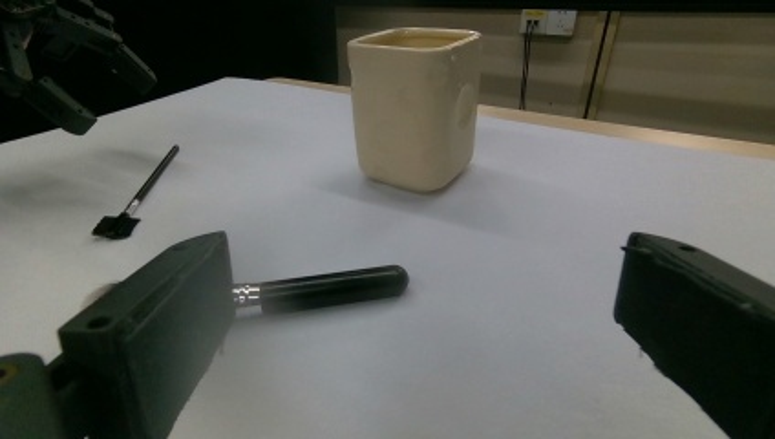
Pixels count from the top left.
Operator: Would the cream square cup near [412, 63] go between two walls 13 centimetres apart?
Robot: yes
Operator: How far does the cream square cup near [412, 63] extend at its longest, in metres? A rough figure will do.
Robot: 0.13 metres
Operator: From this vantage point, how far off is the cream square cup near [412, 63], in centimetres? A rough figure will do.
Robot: 26 centimetres
